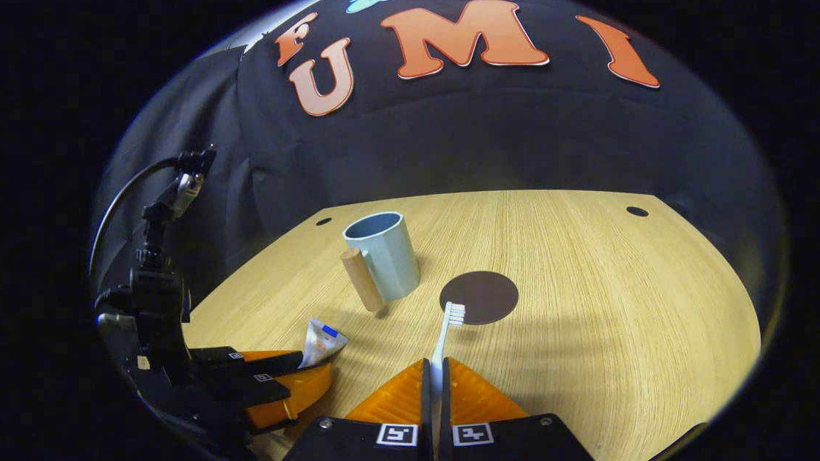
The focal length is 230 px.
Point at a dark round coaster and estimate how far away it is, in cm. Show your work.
Pixel: (483, 290)
Endpoints: (439, 297), (518, 297)
Span in pixels = 518 - 439 = 79 px
Actual span ≈ 9.0 cm
Distance from the camera = focal length × actual span / span in pixels = 230 × 9.0 / 79 = 26.2 cm
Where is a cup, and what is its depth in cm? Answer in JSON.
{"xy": [376, 235], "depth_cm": 23.8}
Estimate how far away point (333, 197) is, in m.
0.751
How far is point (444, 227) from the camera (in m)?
0.435
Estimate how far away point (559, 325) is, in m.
0.197
